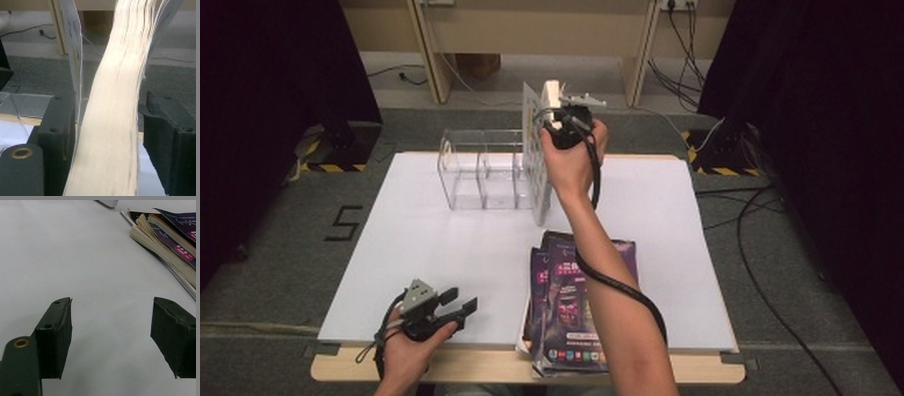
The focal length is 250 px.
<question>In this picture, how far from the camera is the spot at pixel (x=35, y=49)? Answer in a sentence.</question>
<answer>In this image, the depth of the spot at pixel (x=35, y=49) is roughly 1.90 meters.</answer>
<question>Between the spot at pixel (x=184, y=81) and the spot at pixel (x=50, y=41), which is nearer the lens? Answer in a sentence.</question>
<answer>The nearer to the camera, of the spot at pixel (x=50, y=41) and the spot at pixel (x=184, y=81), is the spot at pixel (x=184, y=81).</answer>
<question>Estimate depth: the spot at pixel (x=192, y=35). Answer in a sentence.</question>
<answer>From the lens, the spot at pixel (x=192, y=35) is about 1.81 meters away.</answer>
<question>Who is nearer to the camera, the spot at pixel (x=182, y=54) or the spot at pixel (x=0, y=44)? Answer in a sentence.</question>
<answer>Looking at the spot at pixel (x=182, y=54) and the spot at pixel (x=0, y=44), what sits nearer the lens is the spot at pixel (x=0, y=44).</answer>
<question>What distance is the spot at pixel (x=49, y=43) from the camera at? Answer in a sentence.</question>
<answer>Relative to the camera, the spot at pixel (x=49, y=43) sits at a depth of 1.94 meters.</answer>
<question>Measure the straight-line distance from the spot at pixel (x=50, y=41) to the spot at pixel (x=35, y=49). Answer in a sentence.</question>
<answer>The direct distance between the spot at pixel (x=50, y=41) and the spot at pixel (x=35, y=49) works out to 0.15 meters.</answer>
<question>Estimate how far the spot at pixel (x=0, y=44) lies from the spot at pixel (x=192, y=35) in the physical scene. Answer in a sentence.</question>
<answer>The vector from the spot at pixel (x=192, y=35) to the spot at pixel (x=0, y=44) has a length of 1.30 meters.</answer>
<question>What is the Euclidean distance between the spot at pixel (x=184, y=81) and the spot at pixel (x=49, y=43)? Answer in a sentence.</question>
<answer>The 3D distance between the spot at pixel (x=184, y=81) and the spot at pixel (x=49, y=43) comes to 1.05 meters.</answer>
